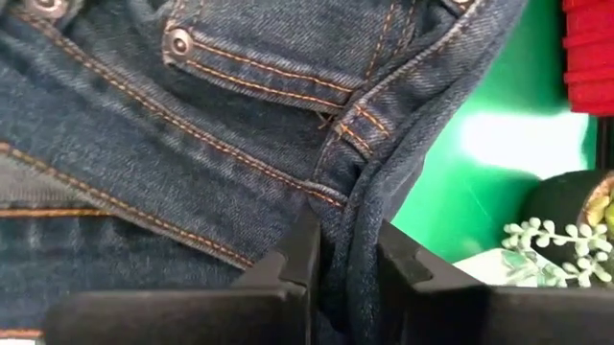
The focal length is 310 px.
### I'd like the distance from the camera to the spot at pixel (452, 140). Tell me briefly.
About 244 mm.

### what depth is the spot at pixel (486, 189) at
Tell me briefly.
Looks like 266 mm.

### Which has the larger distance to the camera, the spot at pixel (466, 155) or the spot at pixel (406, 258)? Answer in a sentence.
That's the spot at pixel (466, 155).

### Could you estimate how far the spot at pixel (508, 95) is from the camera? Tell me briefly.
About 263 mm from the camera.

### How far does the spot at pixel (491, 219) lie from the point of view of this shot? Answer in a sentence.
It's about 272 mm away.

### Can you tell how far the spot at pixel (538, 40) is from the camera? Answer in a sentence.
That's 271 mm.

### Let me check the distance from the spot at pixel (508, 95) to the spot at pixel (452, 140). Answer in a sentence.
I'd say 73 mm.

